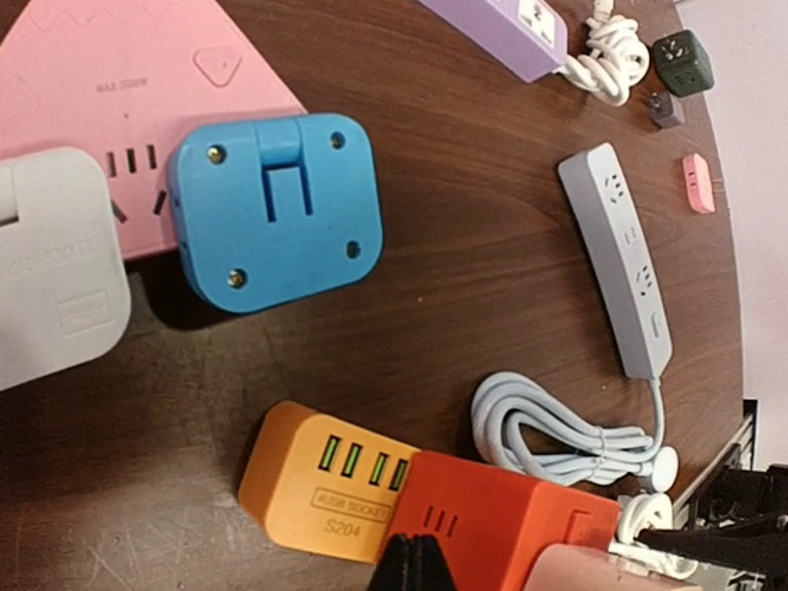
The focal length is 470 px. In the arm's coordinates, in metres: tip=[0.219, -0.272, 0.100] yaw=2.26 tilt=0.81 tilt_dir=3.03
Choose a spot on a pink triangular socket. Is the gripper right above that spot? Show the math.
Pink triangular socket: pixel (122, 58)
Where the gripper would land: (295, 485)
Offset right in the picture ≈ -0.069 m
Offset up in the picture ≈ 0.129 m
Picture right, in the arm's axes = (cos(yaw), sin(yaw)) = (cos(2.26), sin(2.26)) = (-0.636, 0.772)
Picture up, in the arm's axes = (-sin(yaw), cos(yaw)) = (-0.772, -0.636)
Move = offset right * picture right + offset up * picture up = -0.069 * (-0.636, 0.772) + 0.129 * (-0.772, -0.636) = (-0.056, -0.135) m
Target = tip + move = (0.219, -0.272) + (-0.056, -0.135) = (0.163, -0.407) m
Distance to move = sqrt((-0.056)^2 + (-0.135)^2) = 0.146 m
Lined up (within 0.02 m)? 0.146 >= 0.02, so no
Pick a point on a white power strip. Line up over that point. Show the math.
White power strip: pixel (508, 403)
Where the gripper would land: (295, 485)
Offset right in the picture ≈ 0.122 m
Offset up in the picture ≈ 0.020 m
Picture right, in the arm's axes = (cos(yaw), sin(yaw)) = (cos(2.26), sin(2.26)) = (-0.636, 0.772)
Picture up, in the arm's axes = (-sin(yaw), cos(yaw)) = (-0.772, -0.636)
Move = offset right * picture right + offset up * picture up = 0.122 * (-0.636, 0.772) + 0.020 * (-0.772, -0.636) = (-0.093, 0.081) m
Target = tip + move = (0.219, -0.272) + (-0.093, 0.081) = (0.126, -0.191) m
Distance to move = sqrt((-0.093)^2 + 0.081^2) = 0.123 m
Already lined up (within 0.02 m)? 0.123 >= 0.02, so no
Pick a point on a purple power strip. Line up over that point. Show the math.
Purple power strip: pixel (483, 0)
Where the gripper would land: (295, 485)
Offset right in the picture ≈ 0.095 m
Offset up in the picture ≈ 0.240 m
Picture right, in the arm's axes = (cos(yaw), sin(yaw)) = (cos(2.26), sin(2.26)) = (-0.636, 0.772)
Picture up, in the arm's axes = (-sin(yaw), cos(yaw)) = (-0.772, -0.636)
Move = offset right * picture right + offset up * picture up = 0.095 * (-0.636, 0.772) + 0.240 * (-0.772, -0.636) = (-0.246, -0.079) m
Target = tip + move = (0.219, -0.272) + (-0.246, -0.079) = (-0.027, -0.351) m
Distance to move = sqrt((-0.246)^2 + (-0.079)^2) = 0.258 m
Already lined up (within 0.02 m)? 0.258 >= 0.02, so no
